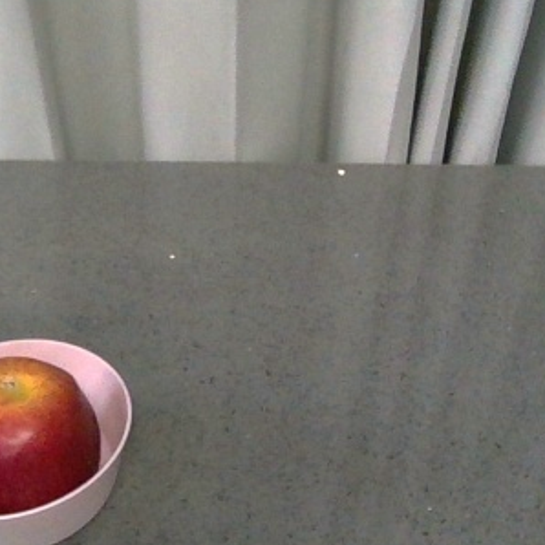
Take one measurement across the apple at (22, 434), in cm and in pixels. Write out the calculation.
True span ≈ 7.1 cm
Edge pixels: (19, 356), (25, 508)
Span in the image = sqrt((25 - 19)^2 + (508 - 356)^2) = 152 px
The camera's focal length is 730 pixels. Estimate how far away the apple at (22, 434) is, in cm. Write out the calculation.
Depth = focal length * true span / span in the image = 730 * 7.1 / 152 = 34.1 cm
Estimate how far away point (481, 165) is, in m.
0.723
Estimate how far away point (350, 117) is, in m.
0.693
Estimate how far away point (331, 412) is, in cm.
43.1
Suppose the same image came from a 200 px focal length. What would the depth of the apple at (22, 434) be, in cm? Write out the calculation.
Depth = focal length * true span / span in the image = 200 * 7.1 / 152 = 9.3 cm
